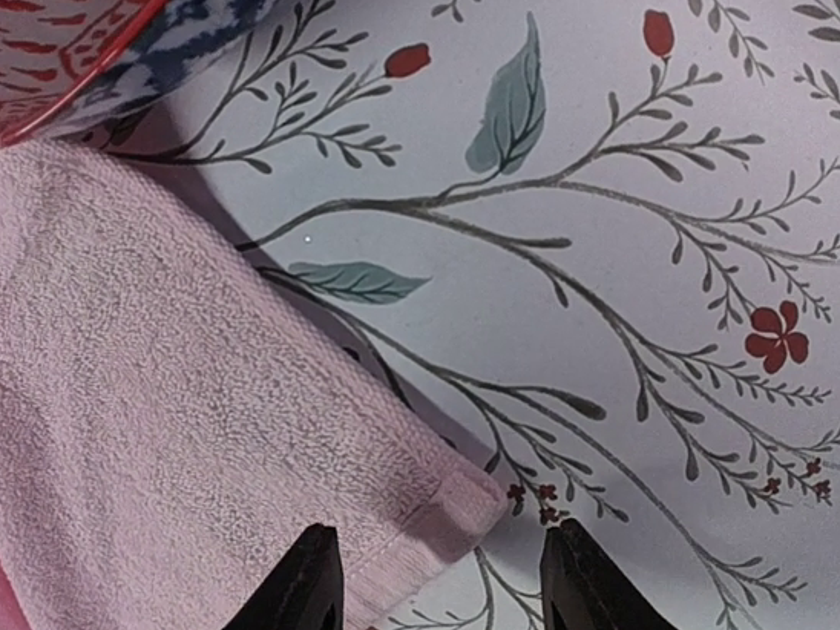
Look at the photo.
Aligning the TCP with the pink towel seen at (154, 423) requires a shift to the left.
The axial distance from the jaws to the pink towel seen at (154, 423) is 0.030 m.
